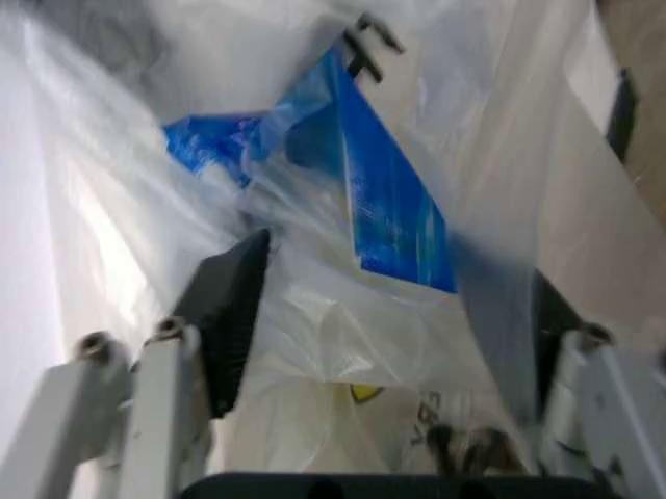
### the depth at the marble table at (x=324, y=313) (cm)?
I don't see the marble table anywhere in the frame.

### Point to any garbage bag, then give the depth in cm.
(x=312, y=343), 20.0 centimetres

